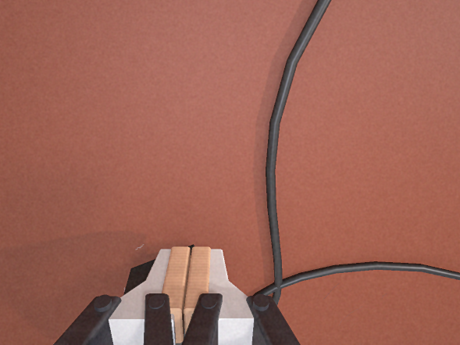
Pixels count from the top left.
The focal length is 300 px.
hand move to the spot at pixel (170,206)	Left 0.9 centimeters / up 1.3 centimeters / forward 1.7 centimeters
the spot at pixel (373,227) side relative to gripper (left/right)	Right
